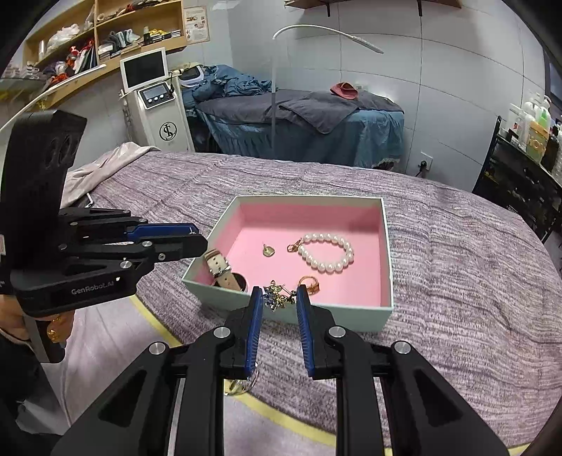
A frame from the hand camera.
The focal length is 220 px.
Prompt: What depth would a depth sensor at the camera report for the spot at pixel <403, 206>? Give it in meters. Tell me briefly.
Response: I'd say 0.287 m.

Prompt: What depth would a depth sensor at the camera report for the spot at pixel <435, 113>? Give it in meters. Tell me briefly.
Response: I'd say 0.804 m.

Prompt: What depth would a depth sensor at the camera report for the spot at pixel <176, 73>? Give it in meters. Tell me briefly.
Response: I'd say 1.070 m.

Prompt: What depth would a depth sensor at the camera report for the spot at pixel <254, 107>? Give it in meters. Tell me briefly.
Response: I'd say 1.025 m.

Prompt: What depth would a depth sensor at the camera report for the spot at pixel <129, 174>? Give it in meters. Tell me briefly.
Response: I'd say 0.537 m.

